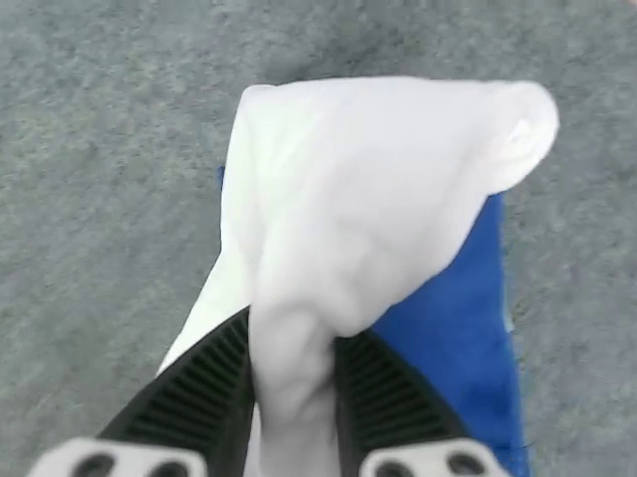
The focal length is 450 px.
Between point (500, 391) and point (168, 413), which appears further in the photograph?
point (500, 391)

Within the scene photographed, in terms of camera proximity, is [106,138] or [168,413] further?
[106,138]

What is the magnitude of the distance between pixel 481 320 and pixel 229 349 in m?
0.148

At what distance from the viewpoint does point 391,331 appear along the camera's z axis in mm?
215

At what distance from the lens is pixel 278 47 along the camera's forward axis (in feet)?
0.872

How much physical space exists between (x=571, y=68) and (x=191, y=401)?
272 mm

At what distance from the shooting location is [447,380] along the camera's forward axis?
21.6 centimetres

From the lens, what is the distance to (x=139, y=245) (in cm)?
24.9

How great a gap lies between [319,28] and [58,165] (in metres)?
0.171

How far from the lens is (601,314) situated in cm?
23.8

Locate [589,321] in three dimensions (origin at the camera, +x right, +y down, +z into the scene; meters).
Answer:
(0.138, 0.043, 0.237)

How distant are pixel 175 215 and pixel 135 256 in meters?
0.031

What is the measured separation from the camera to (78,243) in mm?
250

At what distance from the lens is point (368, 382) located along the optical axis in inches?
3.87

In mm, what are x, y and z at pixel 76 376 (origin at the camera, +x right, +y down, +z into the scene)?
(-133, 73, 238)

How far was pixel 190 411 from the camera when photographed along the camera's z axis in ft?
0.289

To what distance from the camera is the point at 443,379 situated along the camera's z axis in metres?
0.216

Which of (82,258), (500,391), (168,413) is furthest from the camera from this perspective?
(82,258)

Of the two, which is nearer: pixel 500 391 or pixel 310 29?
pixel 500 391

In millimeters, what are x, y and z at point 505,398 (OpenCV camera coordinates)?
(87, 78, 220)

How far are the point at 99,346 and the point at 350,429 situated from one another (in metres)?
0.201

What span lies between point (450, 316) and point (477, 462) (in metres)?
0.146

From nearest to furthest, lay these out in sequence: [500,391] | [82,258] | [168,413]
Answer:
[168,413], [500,391], [82,258]
